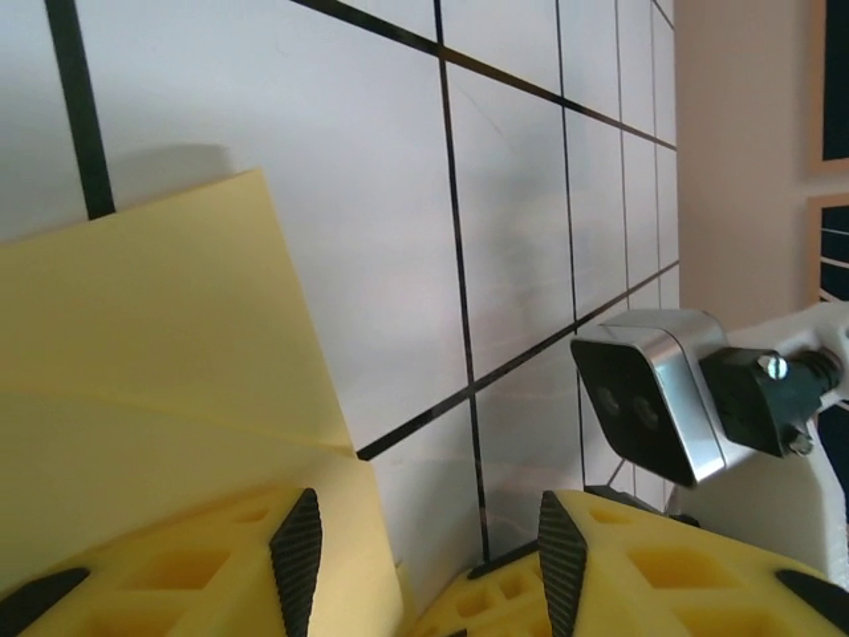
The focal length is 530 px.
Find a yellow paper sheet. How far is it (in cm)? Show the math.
Location: (166, 305)
Opposite edges: (39, 391), (307, 310)
Span in the image = sqrt((307 - 39)**2 + (391 - 310)**2) = 280 px
Physical span ~ 4.7 cm
Depth = focal length * physical span / span in the image = 530 * 4.7 / 280 = 8.9 cm
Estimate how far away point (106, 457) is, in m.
0.075
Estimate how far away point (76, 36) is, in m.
0.072
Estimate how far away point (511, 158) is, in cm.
18.8
